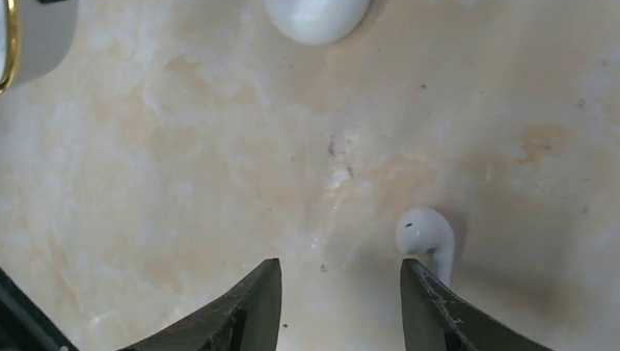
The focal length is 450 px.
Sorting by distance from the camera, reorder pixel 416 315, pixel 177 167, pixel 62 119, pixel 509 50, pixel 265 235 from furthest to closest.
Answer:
1. pixel 62 119
2. pixel 177 167
3. pixel 265 235
4. pixel 509 50
5. pixel 416 315

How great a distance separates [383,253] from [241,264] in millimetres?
68

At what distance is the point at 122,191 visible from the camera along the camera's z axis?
0.789 ft

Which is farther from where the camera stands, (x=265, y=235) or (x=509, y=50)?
(x=265, y=235)

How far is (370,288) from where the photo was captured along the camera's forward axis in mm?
162

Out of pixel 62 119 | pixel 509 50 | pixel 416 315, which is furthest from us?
pixel 62 119

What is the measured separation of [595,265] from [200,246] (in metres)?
0.16

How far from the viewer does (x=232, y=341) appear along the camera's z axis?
8.5cm

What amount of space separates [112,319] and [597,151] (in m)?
0.24

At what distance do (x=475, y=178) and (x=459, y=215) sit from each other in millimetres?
13

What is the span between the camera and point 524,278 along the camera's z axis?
0.13 meters

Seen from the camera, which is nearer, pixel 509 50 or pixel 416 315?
pixel 416 315

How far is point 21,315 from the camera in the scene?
327 mm

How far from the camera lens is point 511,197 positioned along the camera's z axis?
13.3 cm

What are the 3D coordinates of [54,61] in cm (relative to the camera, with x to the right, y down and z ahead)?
(-5.9, -2.6, 11.2)

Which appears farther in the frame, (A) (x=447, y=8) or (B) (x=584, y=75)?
(A) (x=447, y=8)

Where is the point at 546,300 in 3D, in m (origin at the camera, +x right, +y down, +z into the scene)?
(0.072, 0.038, 0.128)

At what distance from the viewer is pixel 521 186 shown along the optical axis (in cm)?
13.1

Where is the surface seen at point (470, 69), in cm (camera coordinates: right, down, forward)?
(5.1, -3.3, 14.0)

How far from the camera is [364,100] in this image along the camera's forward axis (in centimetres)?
16.1

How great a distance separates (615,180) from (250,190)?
0.13 meters

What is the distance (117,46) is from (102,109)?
34 millimetres

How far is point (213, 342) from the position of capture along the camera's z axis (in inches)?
3.18
